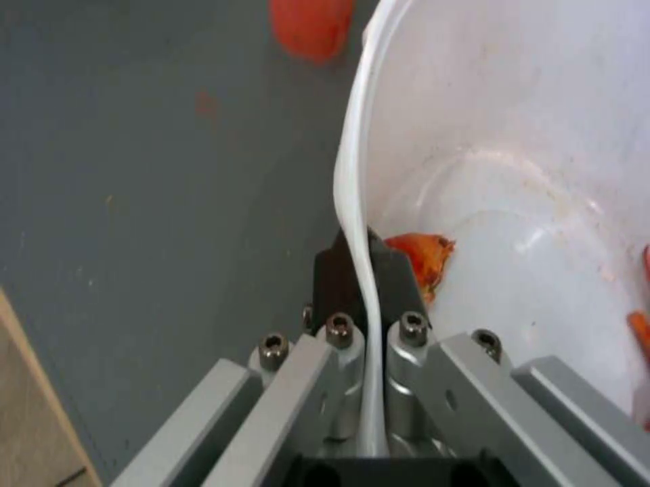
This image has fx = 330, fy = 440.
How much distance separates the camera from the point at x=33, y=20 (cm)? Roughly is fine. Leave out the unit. 21
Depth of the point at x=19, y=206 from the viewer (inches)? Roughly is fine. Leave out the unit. 7
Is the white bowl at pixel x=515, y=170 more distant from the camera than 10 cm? yep
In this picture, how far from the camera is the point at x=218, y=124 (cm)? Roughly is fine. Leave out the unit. 20
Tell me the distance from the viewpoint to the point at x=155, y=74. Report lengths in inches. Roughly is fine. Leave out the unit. 8
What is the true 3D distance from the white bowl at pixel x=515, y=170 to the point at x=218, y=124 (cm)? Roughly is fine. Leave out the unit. 17
